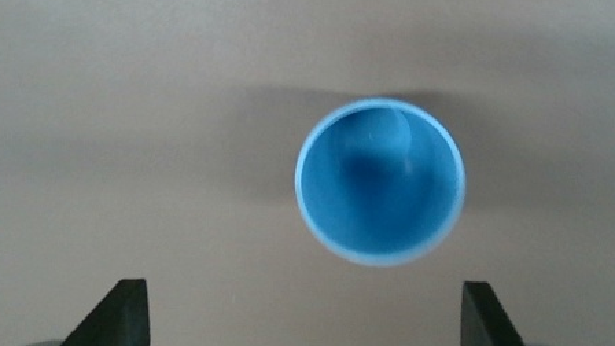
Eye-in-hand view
### How far sideways must you move the gripper to be aligned with the cup at (380, 168)?
From here, 1.5 in right.

### How far is it, along the gripper's heading, from the fingertips to the cup at (380, 168)?
Close to 7.7 in.

